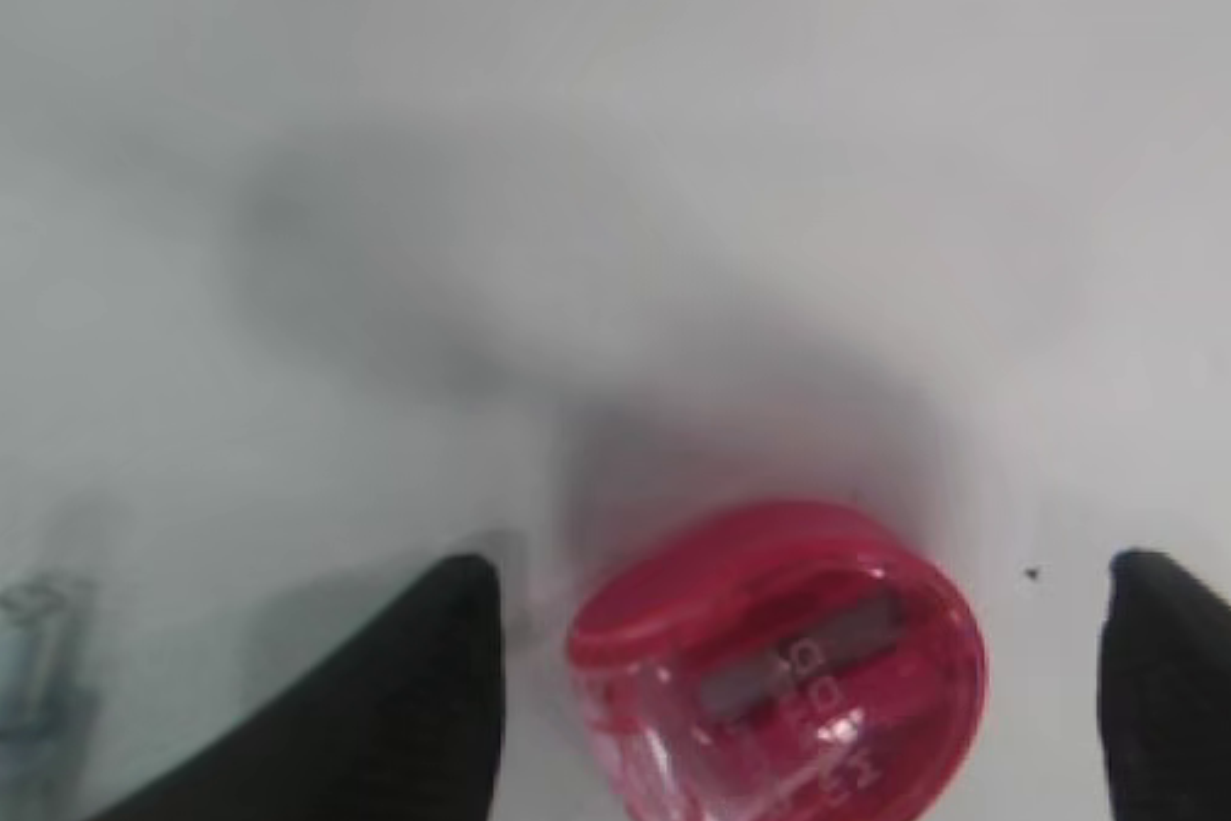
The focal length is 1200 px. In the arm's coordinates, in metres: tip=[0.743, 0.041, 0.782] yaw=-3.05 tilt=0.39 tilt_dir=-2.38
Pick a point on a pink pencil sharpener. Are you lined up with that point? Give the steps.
Pink pencil sharpener: pixel (780, 702)
Where the gripper would land: (803, 641)
Error right in the image ~ -0.003 m
Error up in the image ~ -0.006 m
Image right, in the arm's axes = (cos(yaw), sin(yaw)) = (cos(-3.05), sin(-3.05)) = (-0.996, -0.091)
Image up, in the arm's axes = (-sin(yaw), cos(yaw)) = (0.091, -0.996)
Move = error right * image right + error up * image up = -0.003 * (-0.996, -0.091) + (-0.006) * (0.091, -0.996) = (0.002, 0.006) m
Target = tip + move = (0.743, 0.041) + (0.002, 0.006) = (0.745, 0.047) m
Distance to move = sqrt(0.002**2 + 0.006**2) = 0.006 m
Lined up (within 0.02 m)? 0.006 < 0.02, so yes
